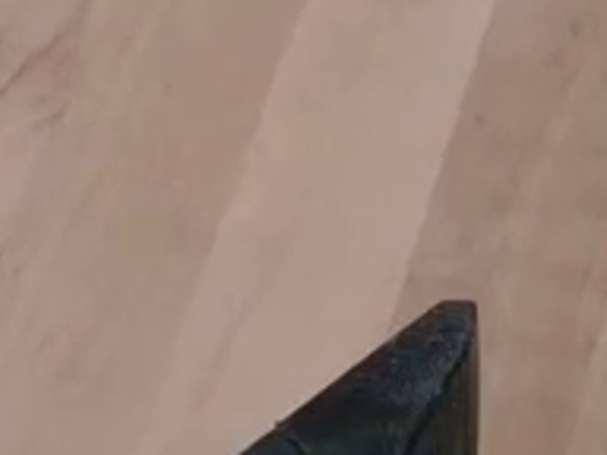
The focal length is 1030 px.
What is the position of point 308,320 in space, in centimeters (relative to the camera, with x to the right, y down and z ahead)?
(0.2, 2.2, 24.5)

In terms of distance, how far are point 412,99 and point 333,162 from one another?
25mm

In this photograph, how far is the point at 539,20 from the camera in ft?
0.829

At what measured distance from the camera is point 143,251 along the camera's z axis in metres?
0.256

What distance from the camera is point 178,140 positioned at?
0.859 ft

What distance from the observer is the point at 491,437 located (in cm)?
23.1

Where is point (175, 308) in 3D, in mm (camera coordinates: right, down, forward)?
(-28, 19, 252)

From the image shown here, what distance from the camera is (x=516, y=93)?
249 millimetres

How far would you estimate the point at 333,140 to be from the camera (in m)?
0.255

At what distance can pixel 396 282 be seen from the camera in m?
0.244

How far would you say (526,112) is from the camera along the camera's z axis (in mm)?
247

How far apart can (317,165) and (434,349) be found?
164mm

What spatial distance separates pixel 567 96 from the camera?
0.246m

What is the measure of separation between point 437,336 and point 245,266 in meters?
0.158

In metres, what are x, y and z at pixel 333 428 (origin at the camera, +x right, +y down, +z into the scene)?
(0.003, 0.015, 0.078)
